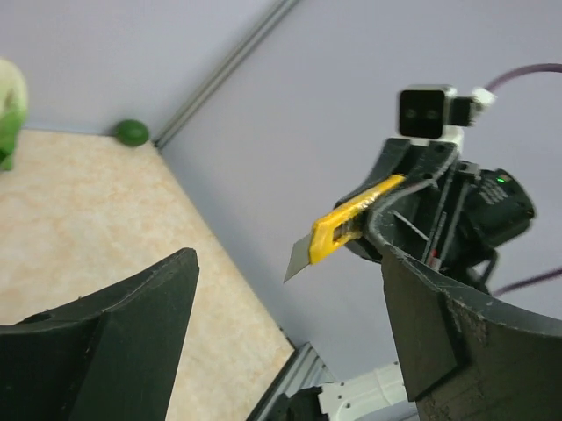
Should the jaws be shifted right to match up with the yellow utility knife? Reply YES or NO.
YES.

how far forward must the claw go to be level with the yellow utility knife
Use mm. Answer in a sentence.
That'd be 35 mm.

